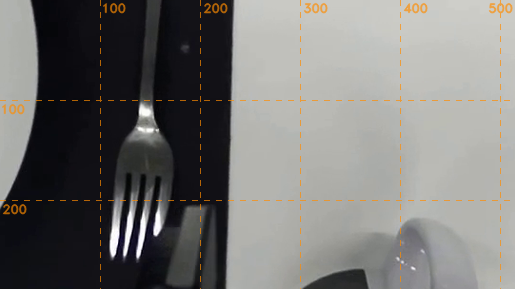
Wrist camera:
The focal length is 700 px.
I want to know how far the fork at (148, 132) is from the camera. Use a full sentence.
The fork at (148, 132) is at a depth of 0.322 m.

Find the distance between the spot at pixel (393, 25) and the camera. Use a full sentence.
Seen from the camera, the spot at pixel (393, 25) lies at a depth of 0.310 m.

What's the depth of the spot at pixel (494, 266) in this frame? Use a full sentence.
The spot at pixel (494, 266) sits 0.340 m from the camera.

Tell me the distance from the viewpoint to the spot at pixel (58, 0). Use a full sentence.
The distance from the camera to the spot at pixel (58, 0) is 0.310 m.

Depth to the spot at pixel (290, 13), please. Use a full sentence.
The spot at pixel (290, 13) sits 0.310 m from the camera.

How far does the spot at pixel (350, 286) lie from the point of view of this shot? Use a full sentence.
The spot at pixel (350, 286) has a depth from the camera of 0.326 m.

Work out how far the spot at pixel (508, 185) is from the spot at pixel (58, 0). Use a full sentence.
The straight-line distance between the spot at pixel (508, 185) and the spot at pixel (58, 0) is 0.225 m.

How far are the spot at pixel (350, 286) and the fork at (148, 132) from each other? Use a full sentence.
Measured point to point, the spot at pixel (350, 286) and the fork at (148, 132) are 0.119 m apart.

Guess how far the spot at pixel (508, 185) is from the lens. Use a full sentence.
The spot at pixel (508, 185) appears at a camera distance of 0.328 m.

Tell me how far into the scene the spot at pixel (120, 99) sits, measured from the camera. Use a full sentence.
From where the picture was taken, the spot at pixel (120, 99) is about 0.321 m away.

